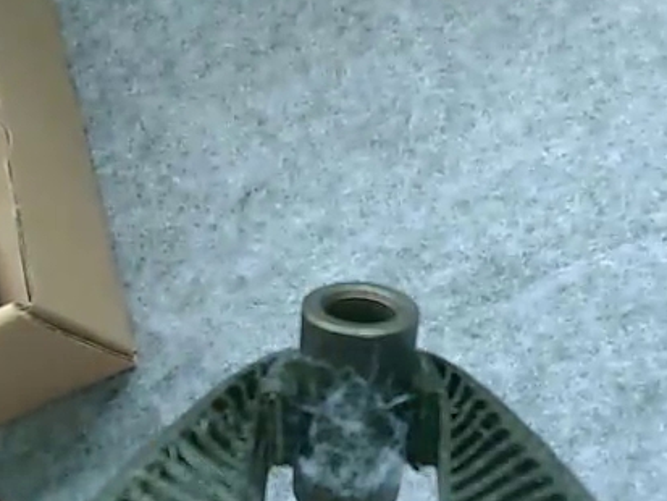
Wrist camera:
Input: Of the two, the spot at <517, 13> and the cardboard box at <58, 264>, which is closest to the camera?
Output: the cardboard box at <58, 264>
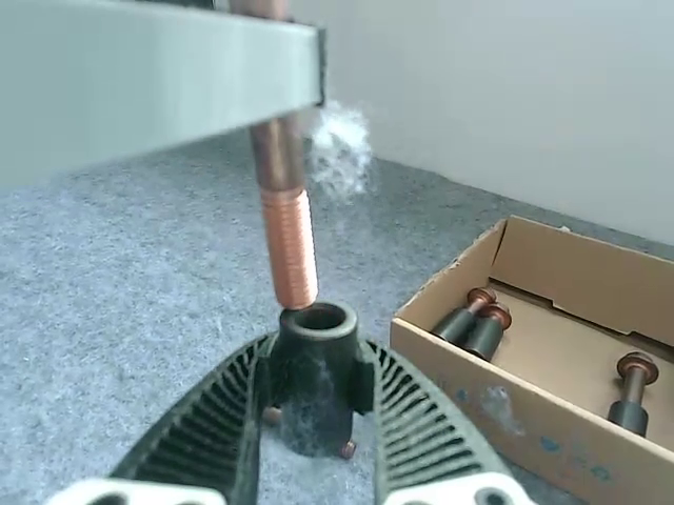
Input: Of the two, the sleeve at <313, 388> and the spot at <654, 379>, which is closest to the camera?
Output: the sleeve at <313, 388>
